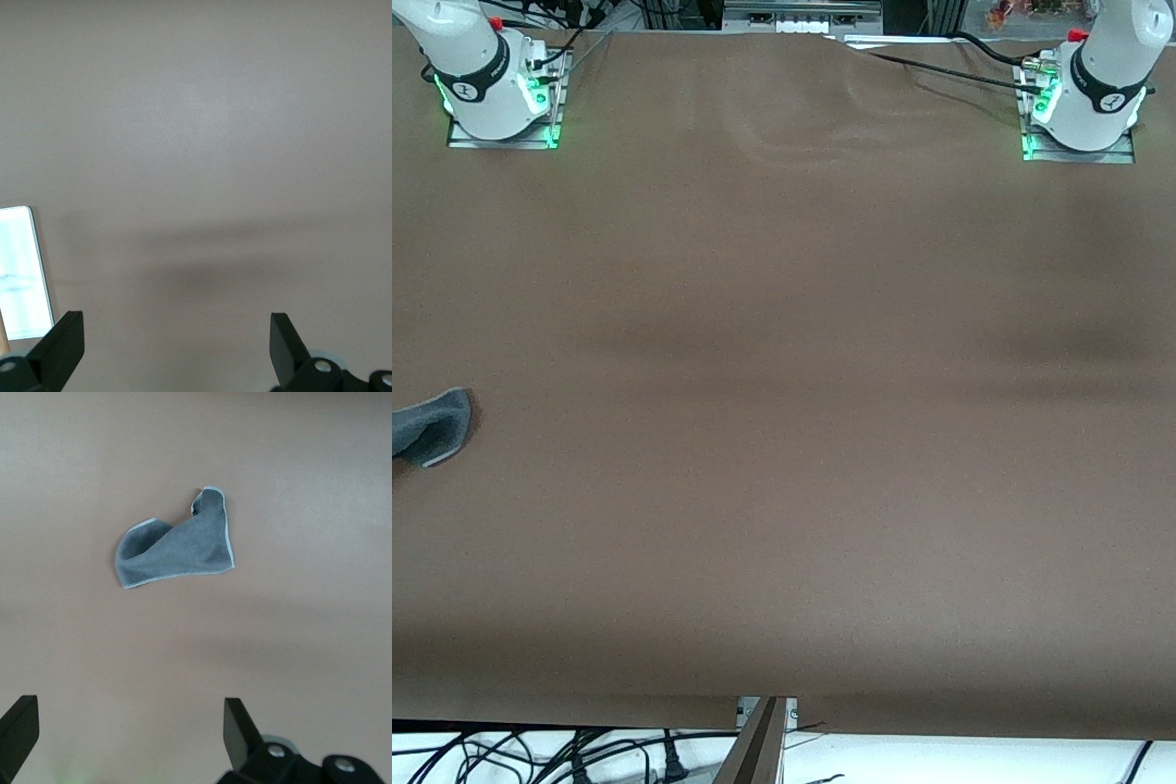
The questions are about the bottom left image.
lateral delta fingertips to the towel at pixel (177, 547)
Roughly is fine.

5 cm to the right or so.

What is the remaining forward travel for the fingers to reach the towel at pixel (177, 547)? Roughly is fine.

About 35 cm along the axis.

